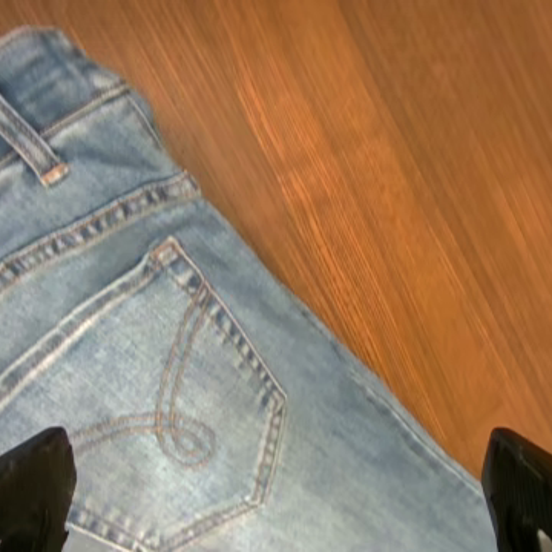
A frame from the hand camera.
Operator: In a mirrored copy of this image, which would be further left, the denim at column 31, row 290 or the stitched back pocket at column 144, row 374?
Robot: The stitched back pocket
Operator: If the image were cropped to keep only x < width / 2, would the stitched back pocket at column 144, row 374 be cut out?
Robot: No
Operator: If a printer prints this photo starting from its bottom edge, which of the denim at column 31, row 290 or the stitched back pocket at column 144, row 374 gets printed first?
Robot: The stitched back pocket
